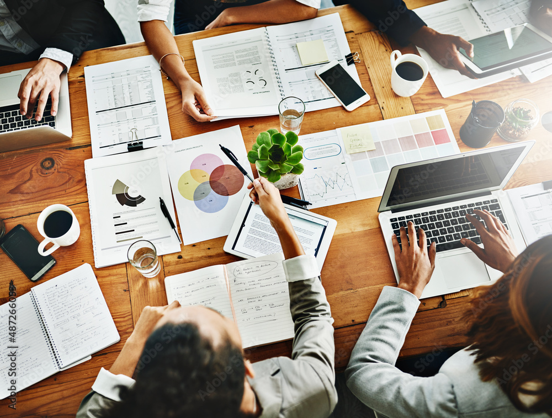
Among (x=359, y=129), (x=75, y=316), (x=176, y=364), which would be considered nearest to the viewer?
(x=176, y=364)

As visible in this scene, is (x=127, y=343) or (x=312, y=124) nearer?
(x=127, y=343)

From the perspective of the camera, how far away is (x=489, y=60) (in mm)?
1198

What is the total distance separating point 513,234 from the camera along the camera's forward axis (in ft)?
3.27

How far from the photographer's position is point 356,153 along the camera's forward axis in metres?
1.12

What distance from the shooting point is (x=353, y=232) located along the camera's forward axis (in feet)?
3.36

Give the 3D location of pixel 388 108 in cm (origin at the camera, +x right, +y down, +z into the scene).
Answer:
(41, -37, 117)

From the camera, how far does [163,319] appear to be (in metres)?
0.77

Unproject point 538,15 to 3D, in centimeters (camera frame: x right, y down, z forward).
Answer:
(100, -74, 123)

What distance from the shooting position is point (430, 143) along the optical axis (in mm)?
1127

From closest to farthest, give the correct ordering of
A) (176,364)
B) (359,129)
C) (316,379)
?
1. (176,364)
2. (316,379)
3. (359,129)

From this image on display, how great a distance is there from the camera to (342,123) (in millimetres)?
1157

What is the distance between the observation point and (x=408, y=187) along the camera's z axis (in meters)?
0.96

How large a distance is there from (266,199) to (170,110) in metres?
0.54

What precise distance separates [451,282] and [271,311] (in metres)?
0.54

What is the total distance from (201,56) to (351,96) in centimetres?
59

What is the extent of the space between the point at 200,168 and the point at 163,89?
37 cm

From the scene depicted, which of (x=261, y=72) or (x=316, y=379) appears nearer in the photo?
(x=316, y=379)

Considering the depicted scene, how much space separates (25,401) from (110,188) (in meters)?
0.63

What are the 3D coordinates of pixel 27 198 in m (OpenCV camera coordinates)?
(-0.82, -0.03, 1.07)

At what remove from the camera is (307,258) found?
2.93 ft

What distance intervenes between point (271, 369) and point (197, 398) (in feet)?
0.74
